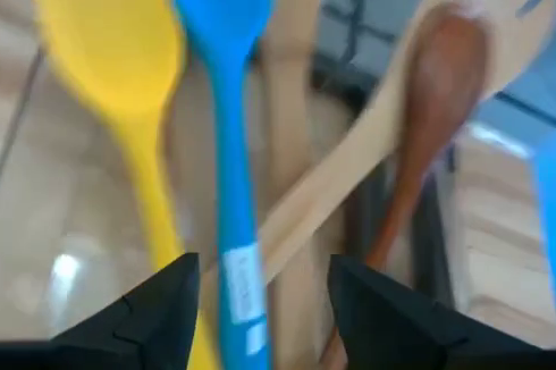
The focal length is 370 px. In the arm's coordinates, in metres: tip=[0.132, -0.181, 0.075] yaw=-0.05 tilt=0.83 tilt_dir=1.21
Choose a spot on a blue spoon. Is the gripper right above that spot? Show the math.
Blue spoon: at (228, 136)
Spot straight below the gripper: (235, 285)
Offset right in the picture ≈ -0.009 m
Offset up in the picture ≈ 0.051 m
Picture right, in the arm's axes = (cos(yaw), sin(yaw)) = (cos(-0.05), sin(-0.05)) = (0.999, -0.050)
Picture up, in the arm's axes = (-sin(yaw), cos(yaw)) = (0.050, 0.999)
Move = offset right * picture right + offset up * picture up = -0.009 * (0.999, -0.050) + 0.051 * (0.050, 0.999) = (-0.006, 0.051) m
Goal = tip + move = (0.132, -0.181) + (-0.006, 0.051) = (0.126, -0.130) m
Distance to move = sqrt((-0.006)^2 + 0.051^2) = 0.051 m
Lined up (within 0.02 m)? 0.051 >= 0.02, so no
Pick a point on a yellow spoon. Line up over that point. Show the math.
Yellow spoon: at (123, 68)
Spot straight below the gripper: (235, 285)
Offset right in the picture ≈ -0.048 m
Offset up in the picture ≈ 0.063 m
Picture right, in the arm's axes = (cos(yaw), sin(yaw)) = (cos(-0.05), sin(-0.05)) = (0.999, -0.050)
Picture up, in the arm's axes = (-sin(yaw), cos(yaw)) = (0.050, 0.999)
Move = offset right * picture right + offset up * picture up = -0.048 * (0.999, -0.050) + 0.063 * (0.050, 0.999) = (-0.045, 0.065) m
Goal = tip + move = (0.132, -0.181) + (-0.045, 0.065) = (0.087, -0.116) m
Distance to move = sqrt((-0.045)^2 + 0.065^2) = 0.079 m
Lined up already (within 0.02 m)? 0.079 >= 0.02, so no
